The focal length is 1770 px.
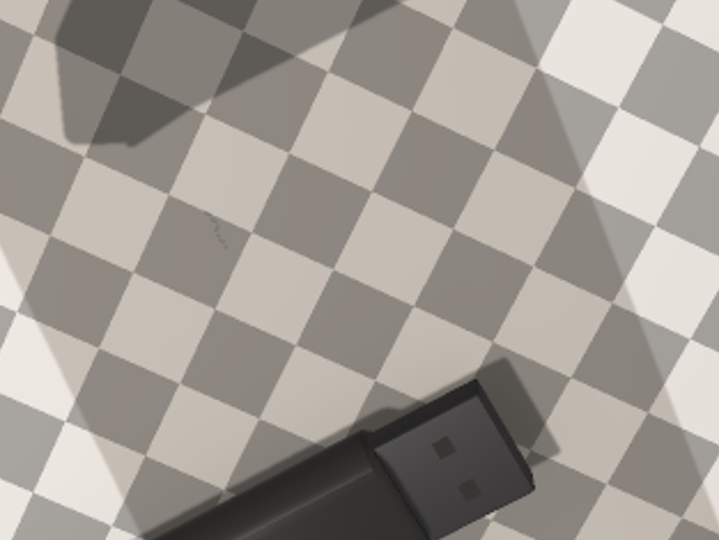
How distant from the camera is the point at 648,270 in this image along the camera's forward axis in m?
0.17

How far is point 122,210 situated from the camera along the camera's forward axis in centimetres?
17.3

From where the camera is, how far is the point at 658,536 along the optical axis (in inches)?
7.20

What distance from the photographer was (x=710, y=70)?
16.8cm
